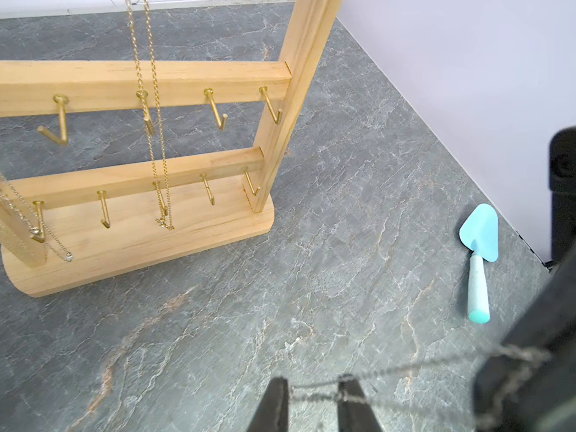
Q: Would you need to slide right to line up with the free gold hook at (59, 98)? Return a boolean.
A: False
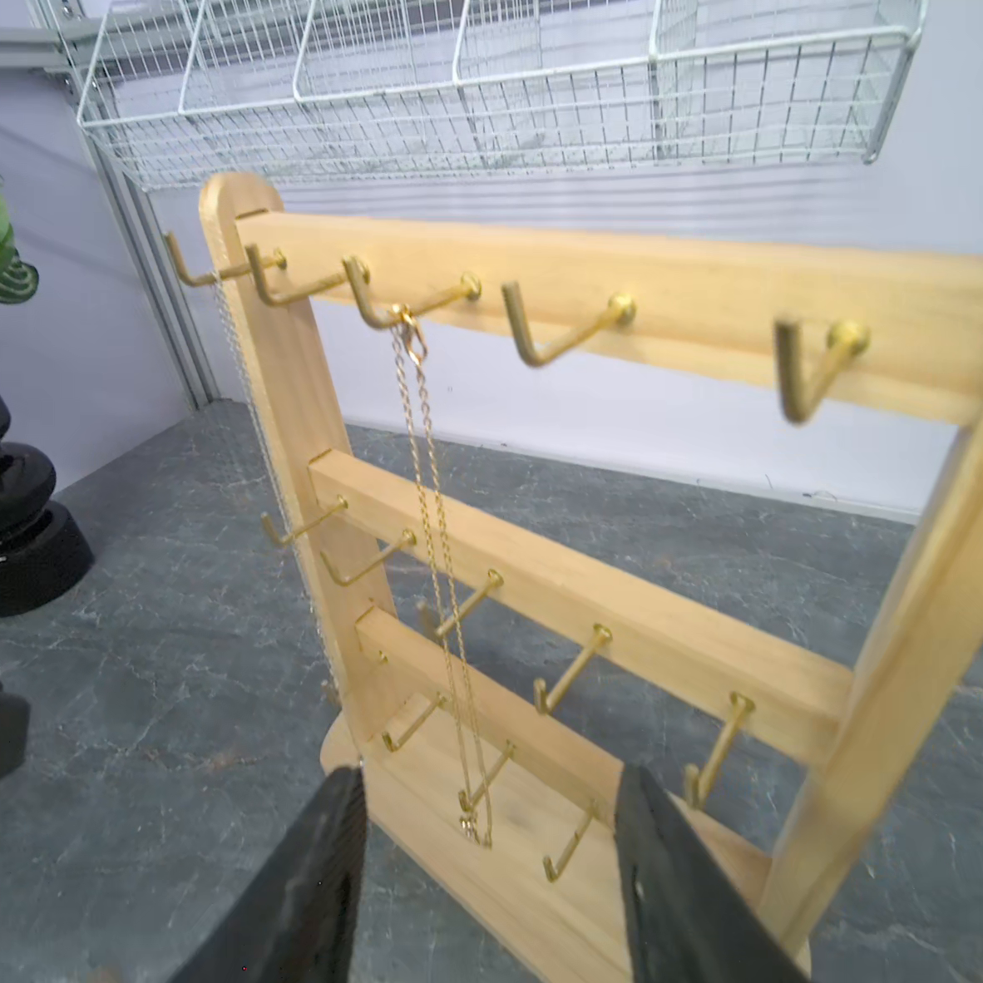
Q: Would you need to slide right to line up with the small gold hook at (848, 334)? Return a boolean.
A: True
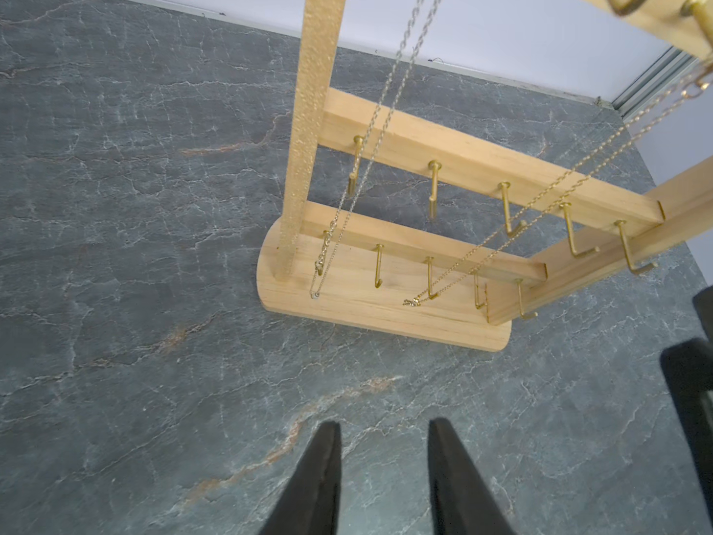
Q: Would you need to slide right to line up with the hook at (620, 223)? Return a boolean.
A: True
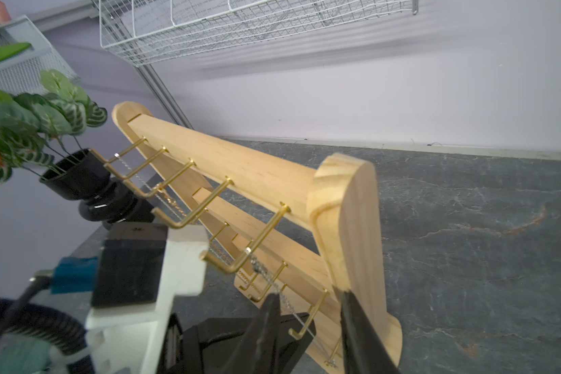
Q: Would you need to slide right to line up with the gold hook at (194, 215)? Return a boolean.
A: False
